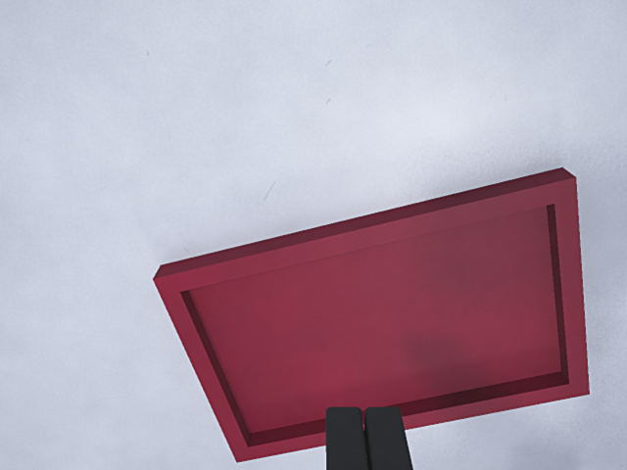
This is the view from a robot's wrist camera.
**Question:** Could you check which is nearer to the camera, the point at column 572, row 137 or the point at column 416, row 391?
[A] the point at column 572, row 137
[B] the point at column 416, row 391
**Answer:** A

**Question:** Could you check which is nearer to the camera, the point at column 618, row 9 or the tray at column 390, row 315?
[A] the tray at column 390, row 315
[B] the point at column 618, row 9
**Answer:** B

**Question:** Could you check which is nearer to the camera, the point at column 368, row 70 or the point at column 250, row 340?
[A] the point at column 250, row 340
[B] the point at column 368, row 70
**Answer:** B

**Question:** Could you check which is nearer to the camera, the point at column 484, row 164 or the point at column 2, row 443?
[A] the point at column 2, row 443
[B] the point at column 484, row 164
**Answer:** B

